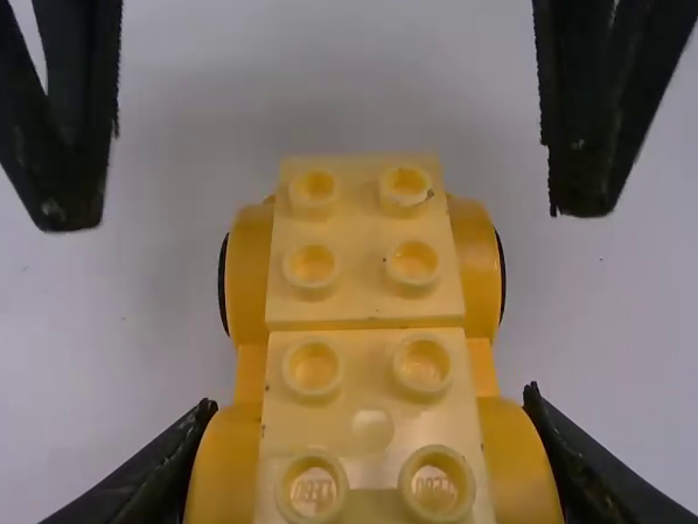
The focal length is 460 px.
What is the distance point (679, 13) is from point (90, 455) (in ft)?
0.44

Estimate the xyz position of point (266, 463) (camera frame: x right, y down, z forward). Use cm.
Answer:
(-1.2, 2.8, 6.4)

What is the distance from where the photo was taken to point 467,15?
7.90 inches

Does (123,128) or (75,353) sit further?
(123,128)

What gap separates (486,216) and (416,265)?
2.7 cm

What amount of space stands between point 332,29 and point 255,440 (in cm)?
17.9

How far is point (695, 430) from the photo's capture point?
101 millimetres

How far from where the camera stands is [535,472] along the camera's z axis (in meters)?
0.06

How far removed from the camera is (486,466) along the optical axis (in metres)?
0.07

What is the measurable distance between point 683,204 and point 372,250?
11.5 centimetres

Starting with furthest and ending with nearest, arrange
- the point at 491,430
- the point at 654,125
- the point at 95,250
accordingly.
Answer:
1. the point at 654,125
2. the point at 95,250
3. the point at 491,430

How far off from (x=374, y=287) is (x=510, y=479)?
36 millimetres

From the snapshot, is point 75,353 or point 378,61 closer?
point 75,353

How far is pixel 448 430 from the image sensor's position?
0.07 meters

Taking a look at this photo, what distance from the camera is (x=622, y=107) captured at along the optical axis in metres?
0.07

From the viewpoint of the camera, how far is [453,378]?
7.0cm

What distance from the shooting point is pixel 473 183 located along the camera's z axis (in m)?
0.14

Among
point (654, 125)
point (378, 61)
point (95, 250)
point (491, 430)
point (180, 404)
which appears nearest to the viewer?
point (491, 430)

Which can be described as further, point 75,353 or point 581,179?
point 75,353

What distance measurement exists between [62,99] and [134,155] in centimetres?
7.7

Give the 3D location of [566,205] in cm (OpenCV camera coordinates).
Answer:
(3.8, -1.0, 7.9)

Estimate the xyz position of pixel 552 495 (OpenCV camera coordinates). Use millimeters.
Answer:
(27, 31, 60)

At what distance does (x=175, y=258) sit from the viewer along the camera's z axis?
5.15 inches
